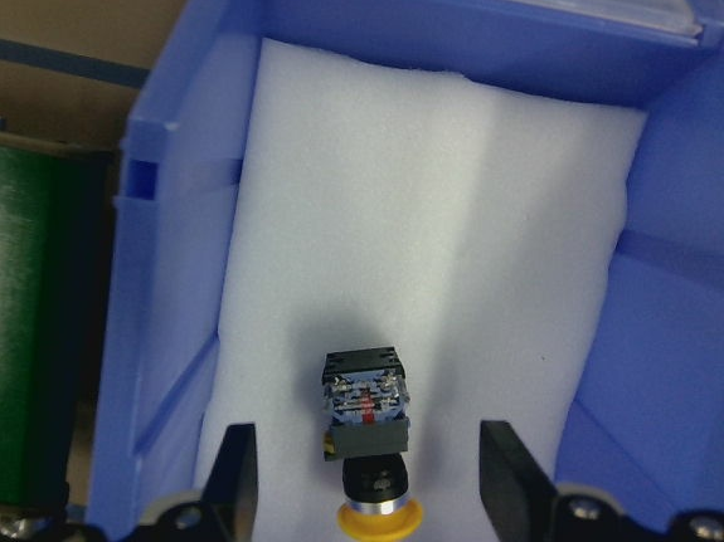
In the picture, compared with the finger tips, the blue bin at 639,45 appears higher.
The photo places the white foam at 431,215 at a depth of 27 centimeters.
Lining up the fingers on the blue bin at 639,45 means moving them 11 centimeters right and 13 centimeters up.
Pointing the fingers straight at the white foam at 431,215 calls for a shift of 4 centimeters right and 6 centimeters up.
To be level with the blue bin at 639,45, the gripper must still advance 8 centimeters.
